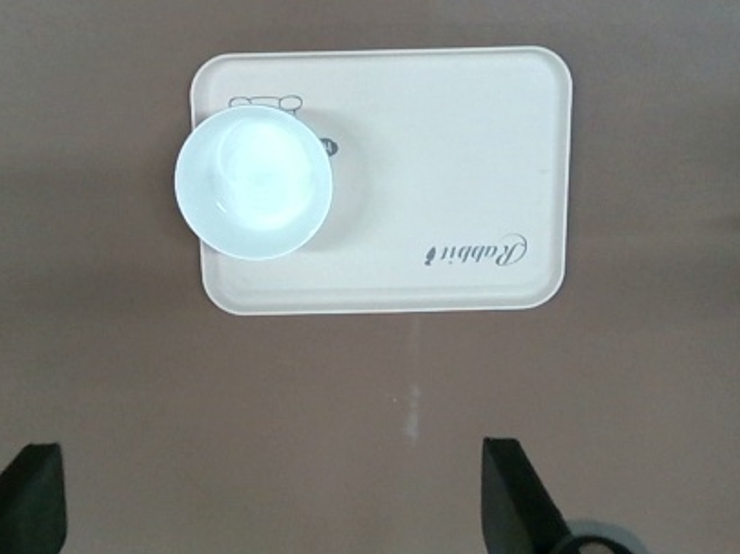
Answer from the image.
camera range to the cream tray at column 462, row 133 (millimetres): 580
the cream tray at column 462, row 133 left-right relation to gripper: right
wrist cam up-down from the tool axis to the cream tray at column 462, row 133 (millimetres): up 69
